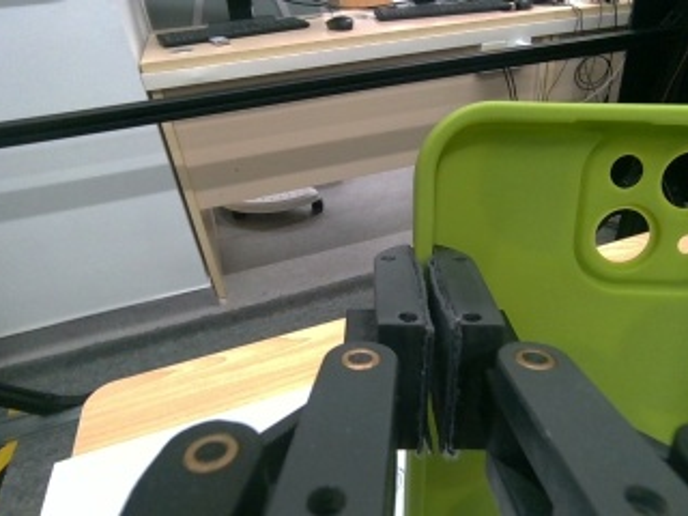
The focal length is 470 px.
Checking: how far is the spot at pixel (409, 29) from the spot at pixel (519, 162) in m? Number only. -> 1.38
The spot at pixel (190, 173) farther than the spot at pixel (119, 95) by in m? Number only. -> 0.19
Give the depth of the spot at pixel (132, 310) relative to the camera. Report lengths in m. Number only. -> 1.53
How far from the camera would you say the spot at pixel (327, 69) is in m? Number only. -> 1.24
What distance is the spot at pixel (409, 29) from the camera at in m? Number only. -> 1.31
please estimate depth for the spot at pixel (84, 177)
Report lengths in m. Number only. -> 1.24
Looking at this photo, what's the depth of the spot at pixel (519, 162) in m? Number only. -> 0.09
